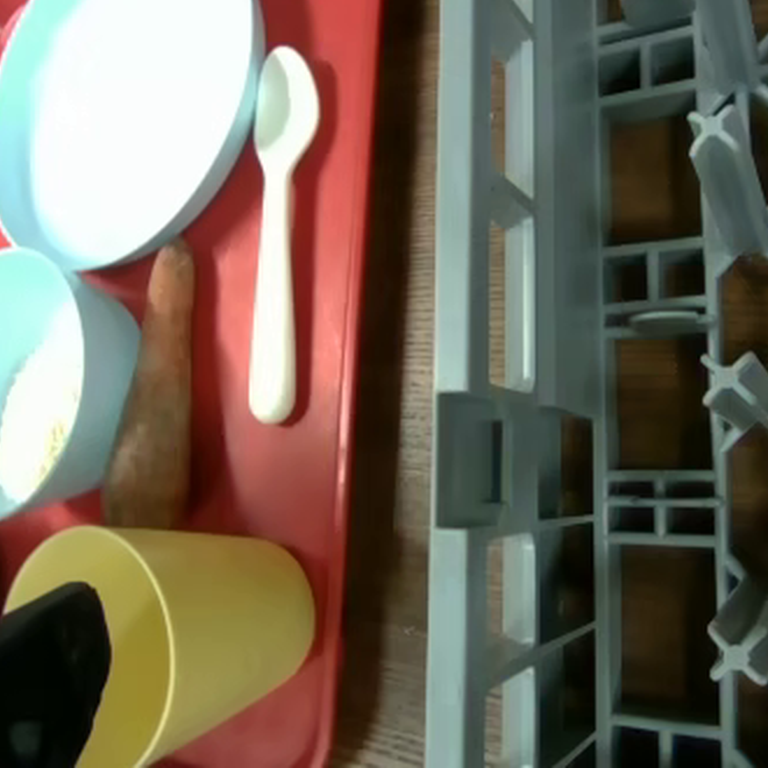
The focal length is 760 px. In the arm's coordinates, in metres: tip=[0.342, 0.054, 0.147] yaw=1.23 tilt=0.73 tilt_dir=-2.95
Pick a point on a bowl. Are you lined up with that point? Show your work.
Bowl: pixel (15, 299)
Where the gripper would land if lowered straight down: (664, 547)
Gap right in the image ≈ -0.296 m
Gap up in the image ≈ 0.104 m
Image right, in the arm's axes = (cos(yaw), sin(yaw)) = (cos(1.23), sin(1.23)) = (0.334, 0.942)
Image up, in the arm's axes = (-sin(yaw), cos(yaw)) = (-0.942, 0.334)
Move = gap right * image right + gap up * image up = -0.296 * (0.334, 0.942) + 0.104 * (-0.942, 0.334) = (-0.197, -0.244) m
Target = tip + move = (0.342, 0.054) + (-0.197, -0.244) = (0.145, -0.190) m
Length of the move = sqrt((-0.197)^2 + (-0.244)^2) = 0.314 m
Lined up (within 0.02 m)? 0.314 >= 0.02, so no
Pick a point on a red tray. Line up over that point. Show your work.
Red tray: pixel (268, 468)
Where the gripper would land if lowered straight down: (664, 547)
Gap right in the image ≈ -0.161 m
Gap up in the image ≈ 0.025 m
Image right, in the arm's axes = (cos(yaw), sin(yaw)) = (cos(1.23), sin(1.23)) = (0.334, 0.942)
Image up, in the arm's axes = (-sin(yaw), cos(yaw)) = (-0.942, 0.334)
Move = gap right * image right + gap up * image up = -0.161 * (0.334, 0.942) + 0.025 * (-0.942, 0.334) = (-0.077, -0.143) m
Target = tip + move = (0.342, 0.054) + (-0.077, -0.143) = (0.265, -0.089) m
Length of the move = sqrt((-0.077)^2 + (-0.143)^2) = 0.162 m
Lined up to begin with (within 0.02 m)? 0.162 >= 0.02, so no
